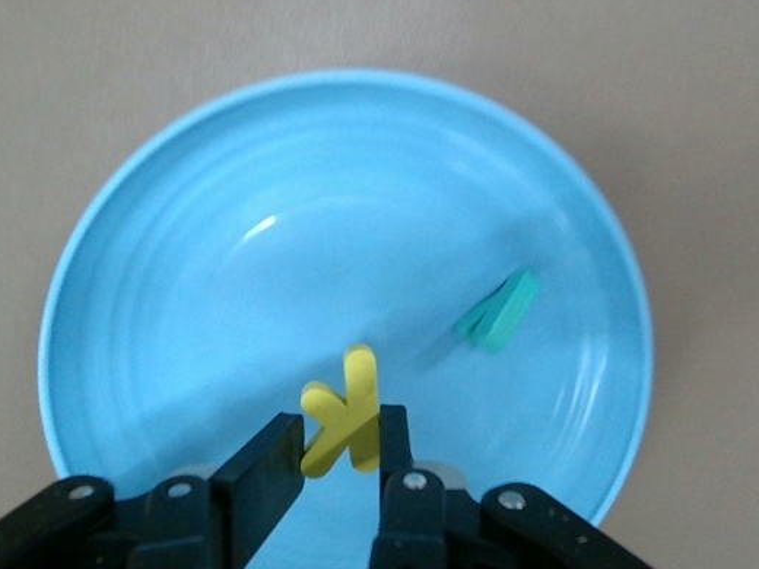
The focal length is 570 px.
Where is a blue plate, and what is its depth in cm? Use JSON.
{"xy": [314, 215], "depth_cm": 19.4}
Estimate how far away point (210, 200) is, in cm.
18.8
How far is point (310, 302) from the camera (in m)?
0.20
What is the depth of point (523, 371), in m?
0.20
